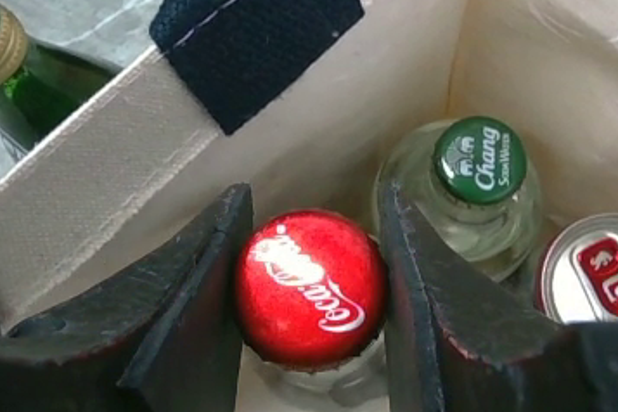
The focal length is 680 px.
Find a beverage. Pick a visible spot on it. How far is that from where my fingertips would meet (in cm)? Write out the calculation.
Where the fingertips would meet: at (314, 204), depth: about 14.9 cm
Beverage: at (466, 173), depth: about 19.7 cm
Forward = object depth - fingertip depth = 19.7 - 14.9 = 4.8 cm
Right of the fingertips: about 4.2 cm
Down from the fingertips: about -0.3 cm
Total distance = sqrt(forward^2 + right^2 + down^2) = sqrt(4.8^2 + 4.2^2 + (-0.3)^2) = 6.4 cm
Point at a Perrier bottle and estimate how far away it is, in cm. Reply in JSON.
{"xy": [26, 80], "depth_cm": 22.1}
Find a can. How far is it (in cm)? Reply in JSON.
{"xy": [611, 269], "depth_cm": 22.1}
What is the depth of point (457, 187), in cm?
19.6
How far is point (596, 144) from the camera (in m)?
0.227
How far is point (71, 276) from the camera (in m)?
0.132
